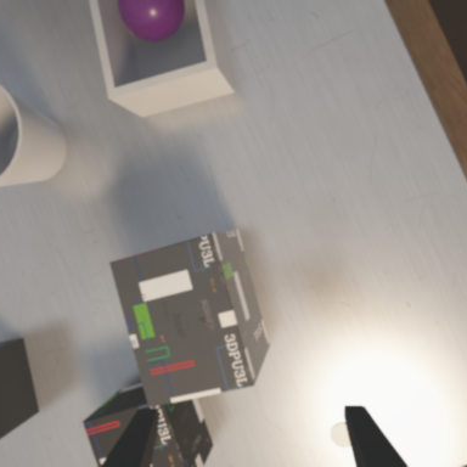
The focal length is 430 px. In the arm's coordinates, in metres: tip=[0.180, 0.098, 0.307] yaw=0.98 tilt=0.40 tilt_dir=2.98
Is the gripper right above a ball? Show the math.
Ball: pixel (152, 17)
Where the gripper would land: (293, 291)
Error right in the image ~ -0.106 m
Error up in the image ~ 0.231 m
Image right, in the arm's axes = (cos(yaw), sin(yaw)) = (cos(0.98), sin(0.98)) = (0.557, 0.830)
Image up, in the arm's axes = (-sin(yaw), cos(yaw)) = (-0.830, 0.557)
Move = error right * image right + error up * image up = -0.106 * (0.557, 0.830) + 0.231 * (-0.830, 0.557) = (-0.251, 0.041) m
Goal = tip + move = (0.180, 0.098) + (-0.251, 0.041) = (-0.071, 0.139) m
Distance to move = sqrt((-0.251)**2 + 0.041**2) = 0.254 m
Lined up (within 0.02 m)? 0.254 >= 0.02, so no
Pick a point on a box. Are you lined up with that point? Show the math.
Box: pixel (192, 318)
Where the gripper would land: (293, 291)
Error right in the image ~ -0.065 m
Error up in the image ~ -0.002 m
Image right, in the arm's axes = (cos(yaw), sin(yaw)) = (cos(0.98), sin(0.98)) = (0.557, 0.830)
Image up, in the arm's axes = (-sin(yaw), cos(yaw)) = (-0.830, 0.557)
Move = error right * image right + error up * image up = -0.065 * (0.557, 0.830) + (-0.002) * (-0.830, 0.557) = (-0.035, -0.055) m
Goal = tip + move = (0.180, 0.098) + (-0.035, -0.055) = (0.145, 0.043) m
Distance to move = sqrt((-0.035)**2 + (-0.055)**2) = 0.065 m
Lined up (within 0.02 m)? 0.065 >= 0.02, so no
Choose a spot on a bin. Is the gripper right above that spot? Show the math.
Bin: pixel (162, 57)
Where the gripper would land: (293, 291)
Error right in the image ~ -0.116 m
Error up in the image ~ 0.217 m
Image right, in the arm's axes = (cos(yaw), sin(yaw)) = (cos(0.98), sin(0.98)) = (0.557, 0.830)
Image up, in the arm's axes = (-sin(yaw), cos(yaw)) = (-0.830, 0.557)
Move = error right * image right + error up * image up = -0.116 * (0.557, 0.830) + 0.217 * (-0.830, 0.557) = (-0.245, 0.025) m
Goal = tip + move = (0.180, 0.098) + (-0.245, 0.025) = (-0.065, 0.123) m
Distance to move = sqrt((-0.245)**2 + 0.025**2) = 0.246 m
Lined up (within 0.02 m)? 0.246 >= 0.02, so no
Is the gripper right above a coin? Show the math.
Coin: pixel (339, 434)
Where the gripper would land: (293, 291)
Error right in the image ~ 0.038 m
Error up in the image ~ -0.126 m
Image right, in the arm's axes = (cos(yaw), sin(yaw)) = (cos(0.98), sin(0.98)) = (0.557, 0.830)
Image up, in the arm's axes = (-sin(yaw), cos(yaw)) = (-0.830, 0.557)
Move = error right * image right + error up * image up = 0.038 * (0.557, 0.830) + (-0.126) * (-0.830, 0.557) = (0.126, -0.039) m
Goal = tip + move = (0.180, 0.098) + (0.126, -0.039) = (0.306, 0.059) m
Distance to move = sqrt(0.126**2 + (-0.039)**2) = 0.132 m
Lined up (within 0.02 m)? 0.132 >= 0.02, so no
